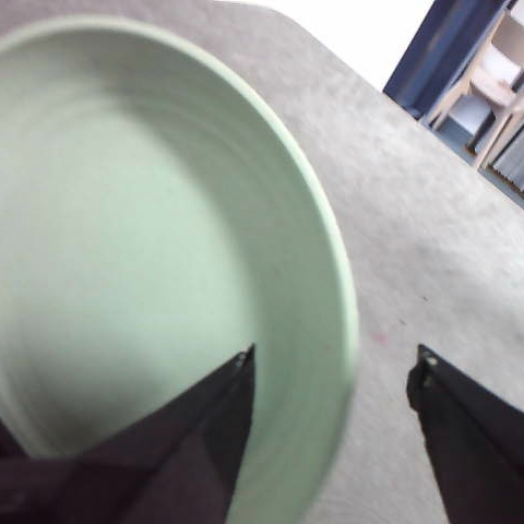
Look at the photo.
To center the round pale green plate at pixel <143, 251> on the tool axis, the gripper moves 75 mm to the left and 8 mm up.
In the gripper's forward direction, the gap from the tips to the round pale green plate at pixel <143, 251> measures 68 mm.
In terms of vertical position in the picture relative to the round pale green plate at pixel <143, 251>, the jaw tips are further down.
